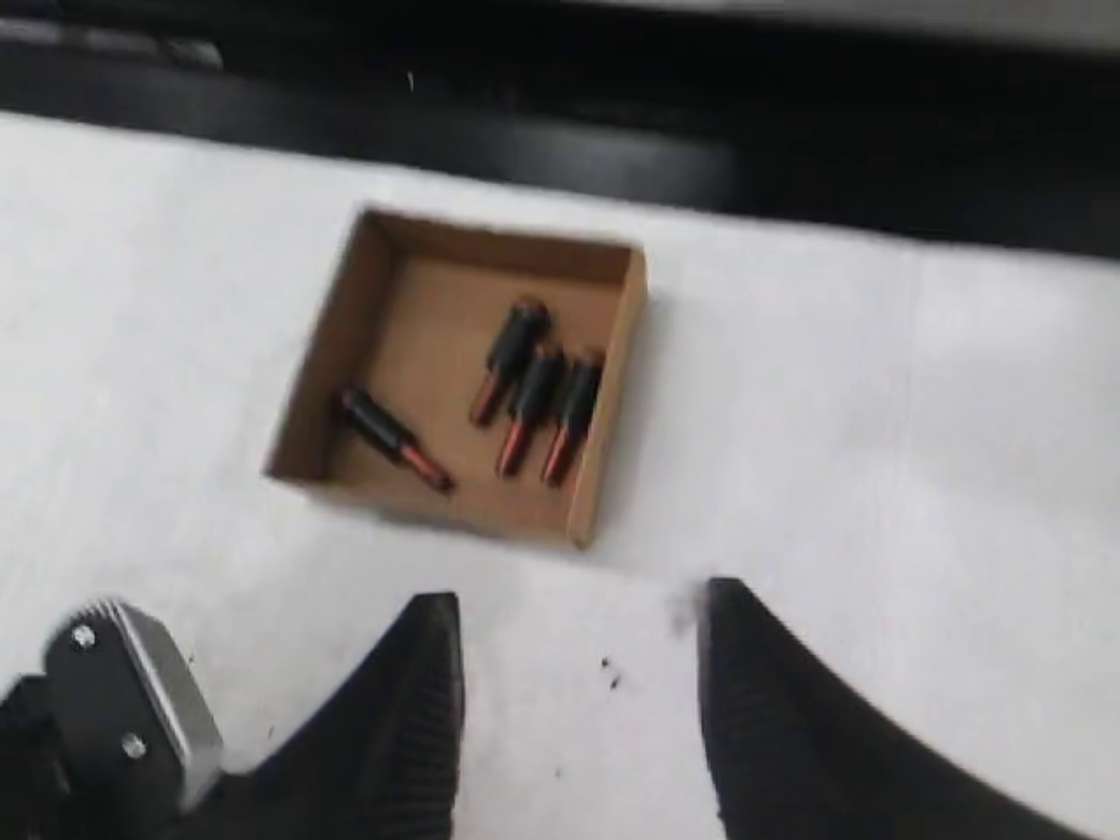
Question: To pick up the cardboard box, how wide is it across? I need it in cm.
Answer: I'd estimate 14.9 cm.

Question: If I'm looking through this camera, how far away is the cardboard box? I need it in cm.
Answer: Depth: 43.4 cm.

